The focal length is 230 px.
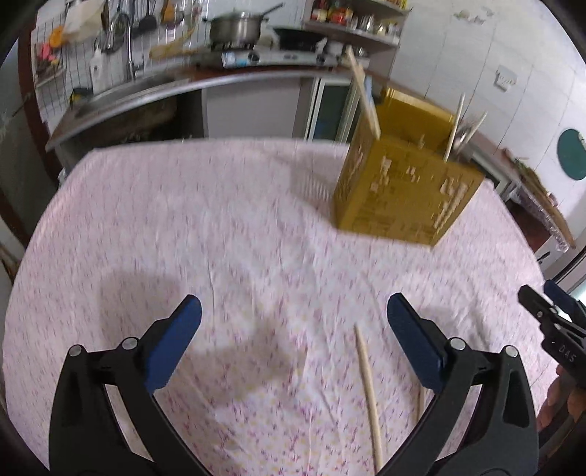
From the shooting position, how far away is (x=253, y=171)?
314 mm

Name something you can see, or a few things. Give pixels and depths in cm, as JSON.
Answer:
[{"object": "loose wooden chopstick", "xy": [368, 388], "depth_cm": 15.8}, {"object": "yellow perforated utensil holder", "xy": [403, 183], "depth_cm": 20.8}, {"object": "pink floral tablecloth", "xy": [220, 238], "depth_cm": 23.5}]

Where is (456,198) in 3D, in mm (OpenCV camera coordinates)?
(191, -41, 211)

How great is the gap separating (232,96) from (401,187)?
875mm

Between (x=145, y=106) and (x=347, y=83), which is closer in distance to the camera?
(x=145, y=106)

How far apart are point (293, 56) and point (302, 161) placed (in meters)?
0.889

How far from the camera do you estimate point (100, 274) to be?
0.583ft

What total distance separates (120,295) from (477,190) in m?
0.704

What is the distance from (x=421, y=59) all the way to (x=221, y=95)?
4.761 ft

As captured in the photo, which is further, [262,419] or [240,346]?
[240,346]

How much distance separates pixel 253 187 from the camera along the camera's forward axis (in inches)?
11.49

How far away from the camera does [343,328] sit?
19.5 centimetres

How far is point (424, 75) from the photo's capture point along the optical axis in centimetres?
113.9

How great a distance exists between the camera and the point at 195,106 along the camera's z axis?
0.734m

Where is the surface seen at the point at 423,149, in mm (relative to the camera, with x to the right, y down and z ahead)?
(171, -111, 246)

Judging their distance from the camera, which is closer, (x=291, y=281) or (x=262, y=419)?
(x=262, y=419)

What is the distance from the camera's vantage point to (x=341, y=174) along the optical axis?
0.925ft

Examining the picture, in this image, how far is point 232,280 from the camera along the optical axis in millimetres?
209
